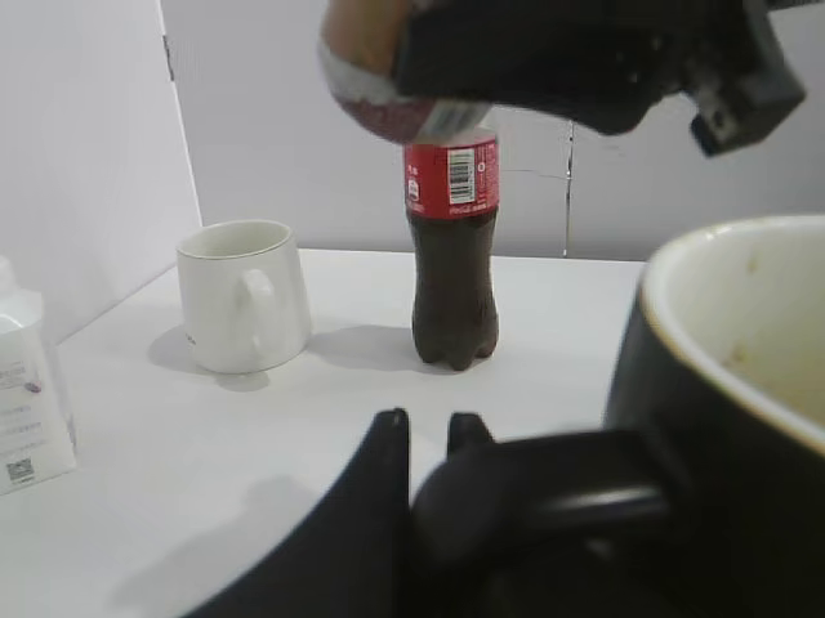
Input: Width across the white mug near (248, 325), please. In cm, please.
Output: 8.5
Input: Can you tell how far the white mug near (248, 325) is from the camera, in cm?
Output: 43.5
